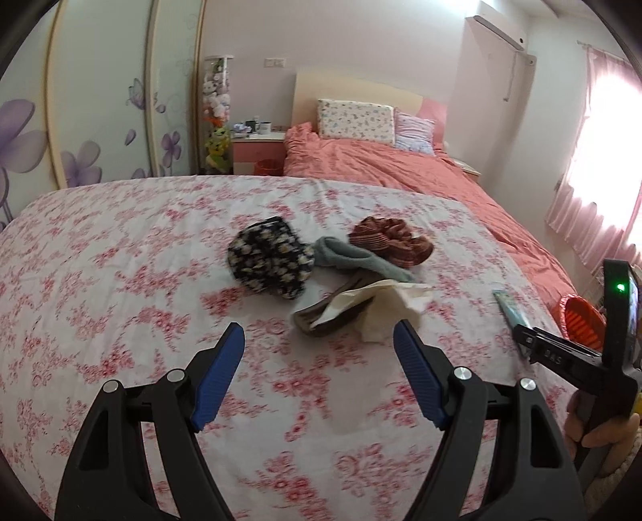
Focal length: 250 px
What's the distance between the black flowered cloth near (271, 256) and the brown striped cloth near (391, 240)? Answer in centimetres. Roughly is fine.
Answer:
I'd say 13cm.
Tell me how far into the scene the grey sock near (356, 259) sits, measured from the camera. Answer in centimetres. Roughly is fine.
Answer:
Close to 24cm.
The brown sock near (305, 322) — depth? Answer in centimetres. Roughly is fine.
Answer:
It's roughly 19cm from the lens.
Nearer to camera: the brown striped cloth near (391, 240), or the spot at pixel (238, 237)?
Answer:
I'd say the spot at pixel (238, 237).
